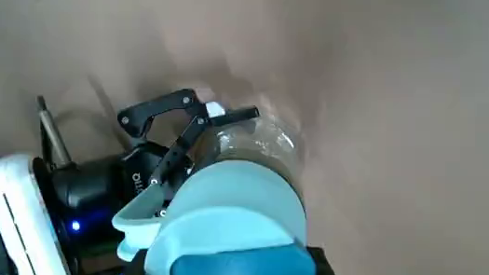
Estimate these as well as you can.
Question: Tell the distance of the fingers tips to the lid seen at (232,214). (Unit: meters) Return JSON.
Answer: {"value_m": 0.043}

